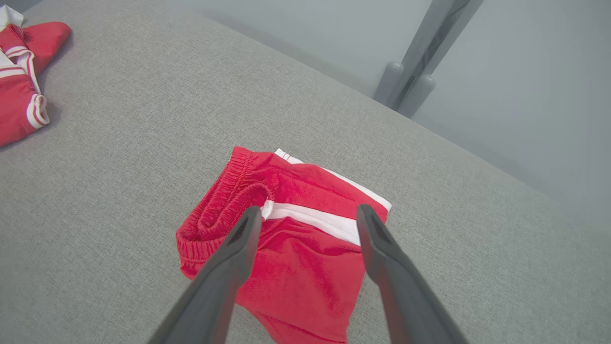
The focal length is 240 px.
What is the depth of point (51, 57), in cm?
28.5
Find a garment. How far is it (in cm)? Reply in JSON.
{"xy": [298, 294], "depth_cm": 17.8}
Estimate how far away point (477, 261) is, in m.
0.246
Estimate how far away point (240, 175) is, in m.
0.211
